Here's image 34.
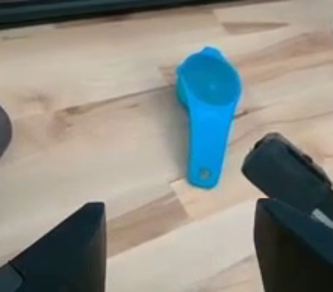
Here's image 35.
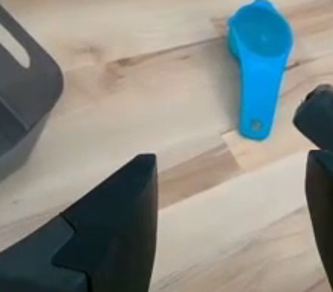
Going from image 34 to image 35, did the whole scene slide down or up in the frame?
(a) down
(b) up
b
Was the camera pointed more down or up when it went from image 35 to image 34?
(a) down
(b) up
b
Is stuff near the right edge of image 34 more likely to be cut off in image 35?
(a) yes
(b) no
a
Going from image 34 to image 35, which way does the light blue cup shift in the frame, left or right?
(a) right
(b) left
a
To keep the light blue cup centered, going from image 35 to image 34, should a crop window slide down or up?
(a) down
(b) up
a
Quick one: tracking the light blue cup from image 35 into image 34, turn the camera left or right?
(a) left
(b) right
a
